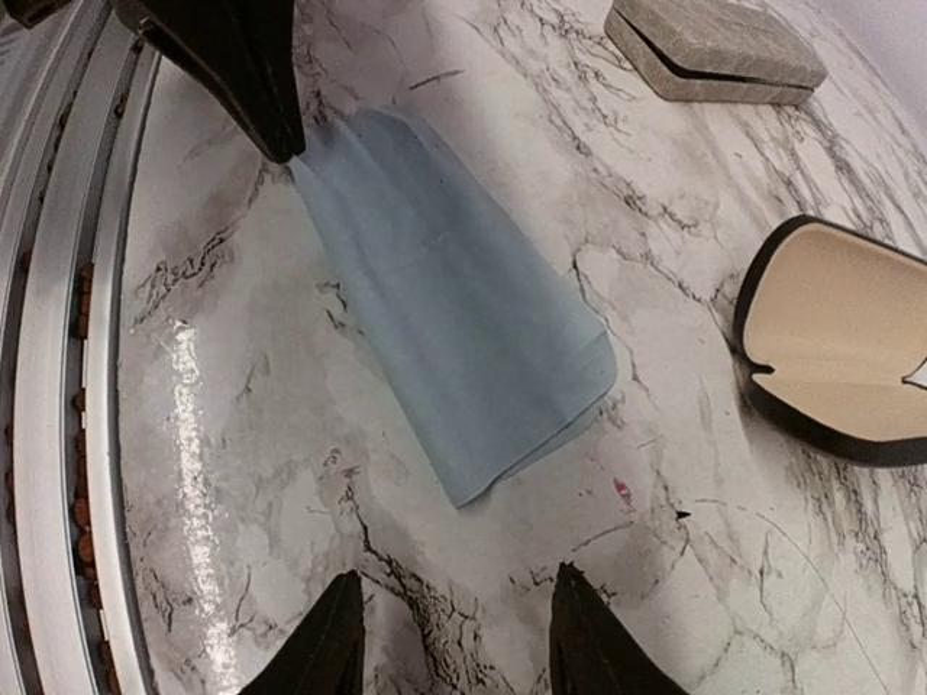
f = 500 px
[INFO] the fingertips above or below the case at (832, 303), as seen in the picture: below
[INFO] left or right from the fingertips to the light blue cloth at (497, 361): right
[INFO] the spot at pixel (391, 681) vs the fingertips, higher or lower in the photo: lower
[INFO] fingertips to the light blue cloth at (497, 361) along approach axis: 7.0 centimeters
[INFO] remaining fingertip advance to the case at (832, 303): 8.3 centimeters
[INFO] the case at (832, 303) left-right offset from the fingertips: 14.6 centimeters to the right
